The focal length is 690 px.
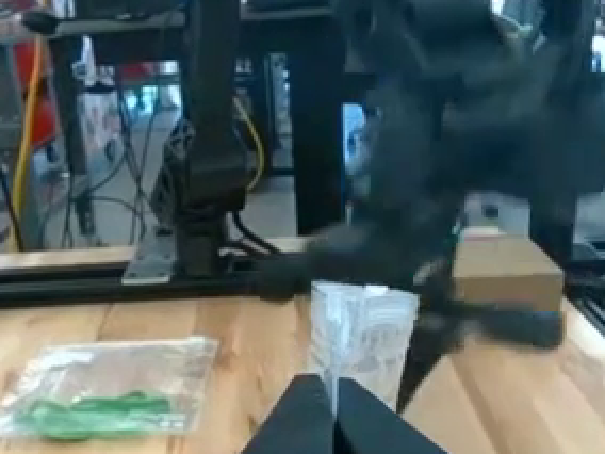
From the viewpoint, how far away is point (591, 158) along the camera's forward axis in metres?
0.36

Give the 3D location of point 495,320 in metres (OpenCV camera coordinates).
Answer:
(0.102, 0.051, 0.372)

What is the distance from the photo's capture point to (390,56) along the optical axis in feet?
1.29

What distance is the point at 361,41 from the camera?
41.1cm

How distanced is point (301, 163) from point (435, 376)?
602mm

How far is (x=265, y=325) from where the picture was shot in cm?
65.2

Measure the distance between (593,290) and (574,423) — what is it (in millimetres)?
285

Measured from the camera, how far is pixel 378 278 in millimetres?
362

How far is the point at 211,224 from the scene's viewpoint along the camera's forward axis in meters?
0.71

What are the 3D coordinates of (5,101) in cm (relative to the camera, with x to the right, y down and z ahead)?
(-89.8, -37.8, 207.2)

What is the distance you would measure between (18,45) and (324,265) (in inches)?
76.88

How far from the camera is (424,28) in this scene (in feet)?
1.28

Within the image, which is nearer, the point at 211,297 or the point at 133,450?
the point at 133,450

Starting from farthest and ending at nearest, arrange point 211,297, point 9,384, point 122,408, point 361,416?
point 211,297 > point 9,384 > point 122,408 > point 361,416

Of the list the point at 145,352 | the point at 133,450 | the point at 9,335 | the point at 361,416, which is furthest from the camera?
the point at 9,335

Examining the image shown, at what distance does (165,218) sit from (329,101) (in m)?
0.45

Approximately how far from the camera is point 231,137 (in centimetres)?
66.1

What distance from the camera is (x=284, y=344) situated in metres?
0.62

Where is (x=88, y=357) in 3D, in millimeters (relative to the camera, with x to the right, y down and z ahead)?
(-191, 116, 598)

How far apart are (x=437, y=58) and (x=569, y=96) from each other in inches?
2.82

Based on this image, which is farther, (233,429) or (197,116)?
(197,116)

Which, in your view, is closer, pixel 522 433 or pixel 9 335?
pixel 522 433

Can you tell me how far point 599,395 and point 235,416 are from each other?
0.27 meters
